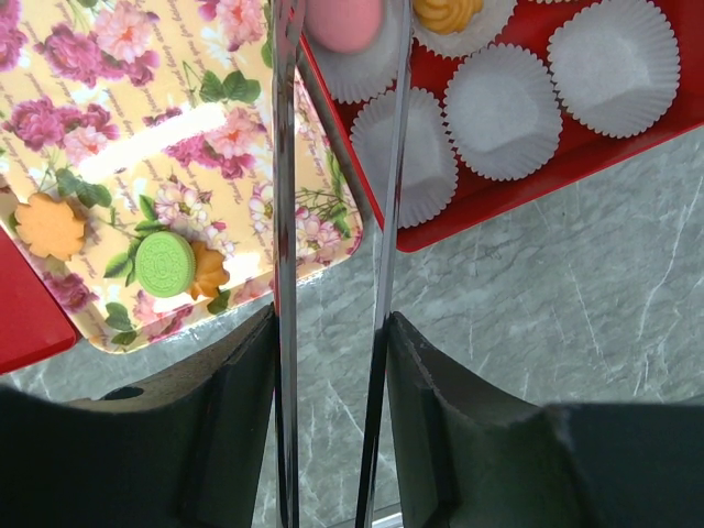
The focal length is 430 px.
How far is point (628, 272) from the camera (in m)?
0.327
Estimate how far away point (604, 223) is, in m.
0.313
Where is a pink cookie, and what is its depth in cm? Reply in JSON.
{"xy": [345, 26], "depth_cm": 24.4}
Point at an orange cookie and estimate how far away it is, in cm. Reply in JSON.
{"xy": [50, 228], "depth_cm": 27.4}
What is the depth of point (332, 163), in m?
0.273
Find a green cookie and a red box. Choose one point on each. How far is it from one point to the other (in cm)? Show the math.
Green cookie: at (165, 263), depth ≈ 28.1 cm
Red box: at (585, 153), depth ≈ 26.0 cm
Difference in the image plane ≈ 27.3 cm
Depth difference = 28.1 − 26.0 = 2.1 cm
Distance = √(difference in the image plane² + depth difference²) = √(27.3² + 2.1²) = 27.4 cm
